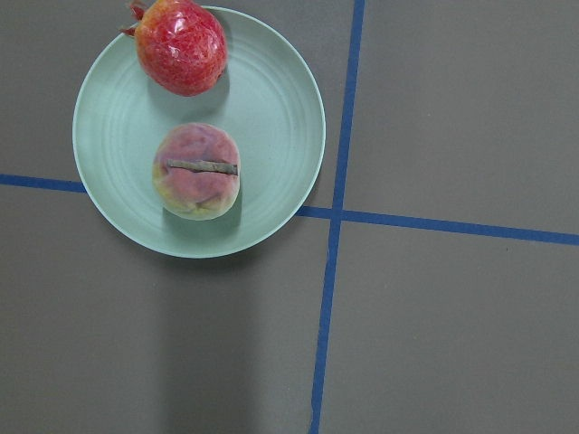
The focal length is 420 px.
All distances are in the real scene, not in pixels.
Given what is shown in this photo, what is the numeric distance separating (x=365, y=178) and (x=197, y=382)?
256mm

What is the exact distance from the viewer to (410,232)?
0.41m

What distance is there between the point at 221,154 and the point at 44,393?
29.4 cm

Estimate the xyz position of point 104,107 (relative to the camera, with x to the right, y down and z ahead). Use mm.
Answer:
(-174, -102, 391)

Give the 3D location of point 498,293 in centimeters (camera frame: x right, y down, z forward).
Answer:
(20.2, 7.5, 40.3)

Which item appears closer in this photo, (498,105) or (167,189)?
(167,189)

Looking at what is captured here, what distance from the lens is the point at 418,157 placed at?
16.01 inches

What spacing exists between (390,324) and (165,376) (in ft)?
0.73

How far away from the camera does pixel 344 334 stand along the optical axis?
403 mm

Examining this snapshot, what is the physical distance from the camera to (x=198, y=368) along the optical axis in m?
0.40

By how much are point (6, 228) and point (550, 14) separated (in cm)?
57.5

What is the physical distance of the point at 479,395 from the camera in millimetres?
400

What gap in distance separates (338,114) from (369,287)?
0.563 ft

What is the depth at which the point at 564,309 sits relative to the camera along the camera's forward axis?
40.2 cm

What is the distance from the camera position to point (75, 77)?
410 millimetres

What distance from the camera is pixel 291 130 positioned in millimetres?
398

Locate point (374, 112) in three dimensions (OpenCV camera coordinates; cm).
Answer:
(8.2, -10.1, 40.8)

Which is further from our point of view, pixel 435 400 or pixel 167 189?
pixel 435 400

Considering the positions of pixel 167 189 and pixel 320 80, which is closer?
pixel 167 189

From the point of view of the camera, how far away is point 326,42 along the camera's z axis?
410mm

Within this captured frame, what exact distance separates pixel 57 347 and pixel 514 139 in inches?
19.21
